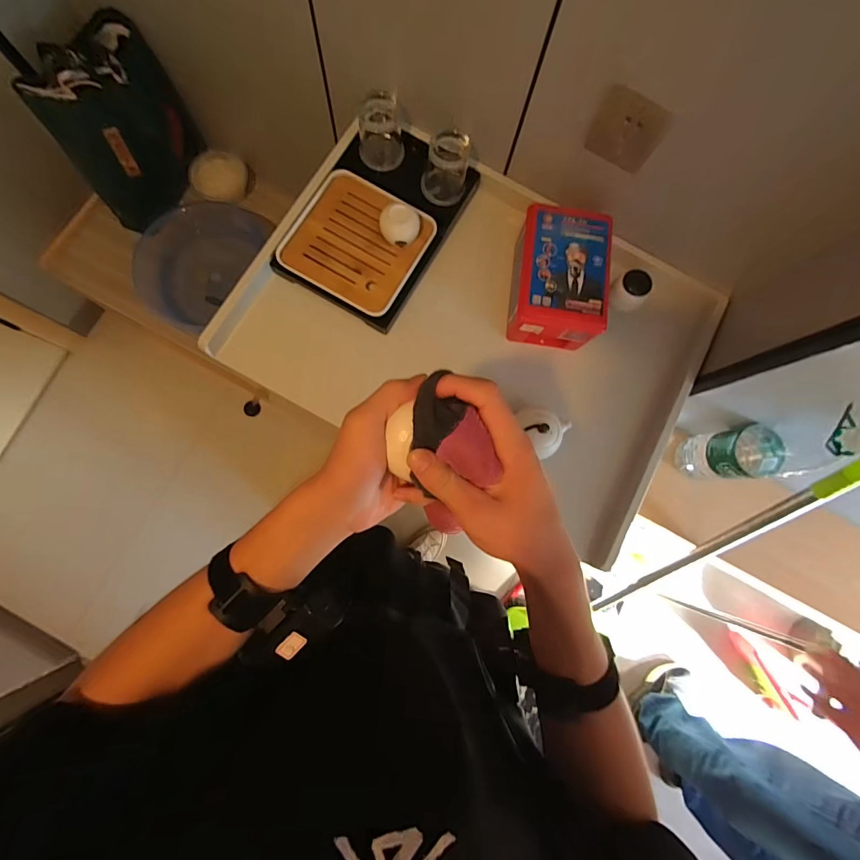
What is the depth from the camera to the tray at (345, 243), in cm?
67.3
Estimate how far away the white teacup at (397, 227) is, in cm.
66.4
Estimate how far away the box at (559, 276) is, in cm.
67.4
